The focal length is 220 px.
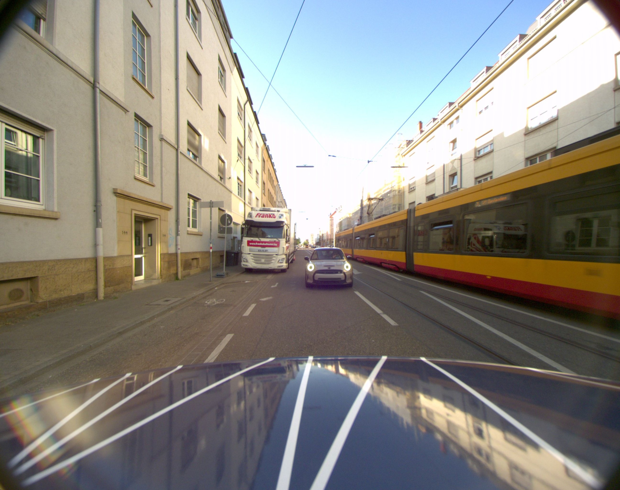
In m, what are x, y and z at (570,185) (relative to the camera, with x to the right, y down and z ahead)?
(4.83, -1.15, 4.06)

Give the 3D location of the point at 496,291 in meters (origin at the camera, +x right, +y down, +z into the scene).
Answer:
(4.74, 1.13, 5.56)

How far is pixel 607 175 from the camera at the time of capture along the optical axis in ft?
11.8

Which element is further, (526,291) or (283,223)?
(283,223)

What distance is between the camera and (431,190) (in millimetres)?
24641

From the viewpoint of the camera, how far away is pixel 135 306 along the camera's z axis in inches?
221

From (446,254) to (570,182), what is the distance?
3709 mm

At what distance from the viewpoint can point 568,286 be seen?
4.07 m

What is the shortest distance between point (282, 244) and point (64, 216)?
7.76 m

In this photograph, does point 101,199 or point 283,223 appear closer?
point 101,199

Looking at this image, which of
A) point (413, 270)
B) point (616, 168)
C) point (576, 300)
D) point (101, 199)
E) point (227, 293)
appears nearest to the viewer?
point (616, 168)

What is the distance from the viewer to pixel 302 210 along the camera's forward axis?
1875 inches

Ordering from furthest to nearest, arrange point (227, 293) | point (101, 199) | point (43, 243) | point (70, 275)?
point (227, 293) > point (101, 199) > point (70, 275) > point (43, 243)

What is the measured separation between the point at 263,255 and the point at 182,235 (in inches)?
149

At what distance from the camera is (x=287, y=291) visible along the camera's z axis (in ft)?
26.0

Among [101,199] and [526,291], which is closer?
[526,291]

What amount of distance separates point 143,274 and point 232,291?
10.4 ft

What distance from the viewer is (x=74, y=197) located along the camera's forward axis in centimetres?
505

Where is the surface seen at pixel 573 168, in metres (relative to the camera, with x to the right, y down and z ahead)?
(4.87, -1.46, 4.03)

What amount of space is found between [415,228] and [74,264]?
11.2 metres

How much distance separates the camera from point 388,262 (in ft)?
40.8

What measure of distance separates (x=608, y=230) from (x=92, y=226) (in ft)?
34.5

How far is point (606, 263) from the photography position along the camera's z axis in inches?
142
